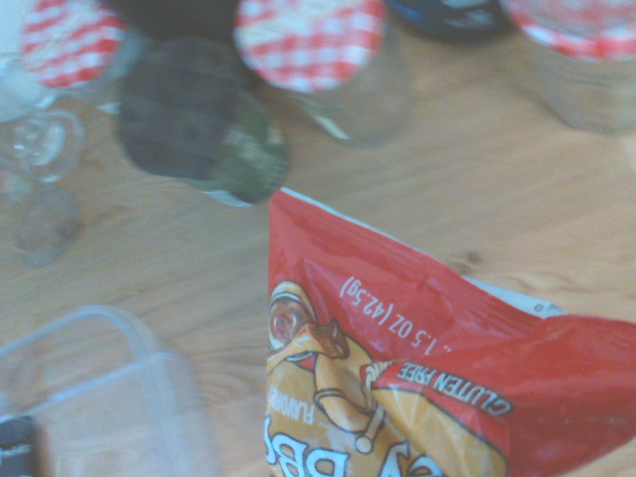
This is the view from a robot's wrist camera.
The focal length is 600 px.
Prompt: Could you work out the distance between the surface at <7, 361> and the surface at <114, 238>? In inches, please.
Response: 4.9 in.

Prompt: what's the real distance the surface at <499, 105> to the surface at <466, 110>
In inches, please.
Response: 0.7 in.

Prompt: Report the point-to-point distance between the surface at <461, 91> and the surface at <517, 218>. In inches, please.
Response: 3.5 in.

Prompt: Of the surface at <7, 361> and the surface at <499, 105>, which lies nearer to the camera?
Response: The surface at <499, 105>.

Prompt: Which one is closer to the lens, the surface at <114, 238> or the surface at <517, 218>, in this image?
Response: The surface at <517, 218>.

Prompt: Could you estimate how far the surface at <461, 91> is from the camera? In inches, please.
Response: 14.6 in.

